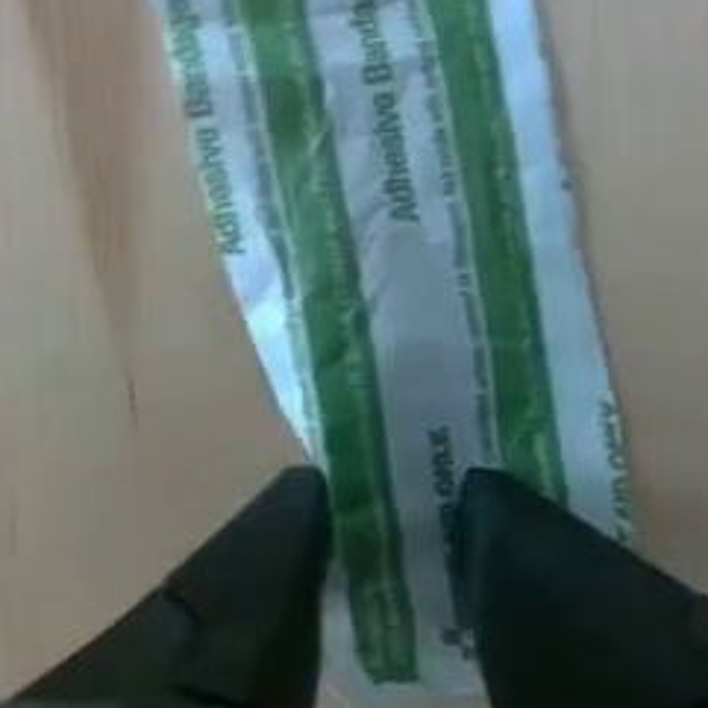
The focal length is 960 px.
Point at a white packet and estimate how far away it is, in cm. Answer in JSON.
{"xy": [351, 30], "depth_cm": 7.9}
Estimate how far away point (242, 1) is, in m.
0.078
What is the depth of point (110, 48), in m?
0.077
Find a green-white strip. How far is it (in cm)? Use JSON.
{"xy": [324, 271], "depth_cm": 8.2}
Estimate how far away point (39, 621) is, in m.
0.092
